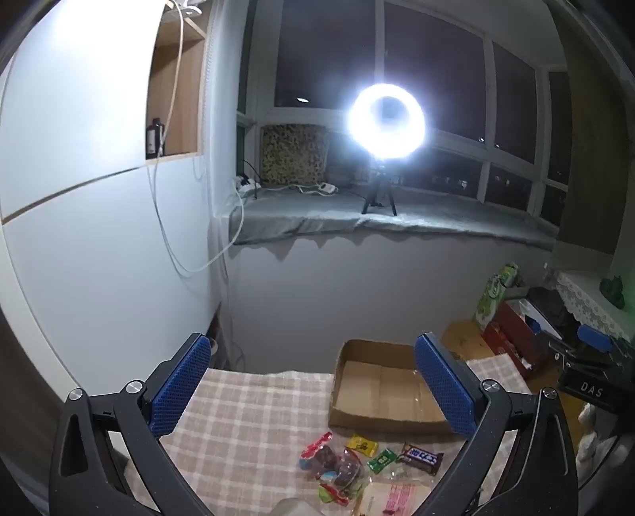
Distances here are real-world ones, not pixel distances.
Measured point to point, pixel (180, 138) and pixel (163, 370) are 74 cm apart.
From where the picture was taken, pixel (491, 265) is about 83 cm away.
Pixel (170, 77) lies at roughly 46 cm from the camera.
The camera sees pixel (251, 319) at a depth of 91 cm.
The camera's distance to pixel (180, 138) comes out to 58 cm.
The distance between the lens and pixel (393, 403) is 38 cm.
Pixel (163, 370) has a depth from the camera of 7 cm.
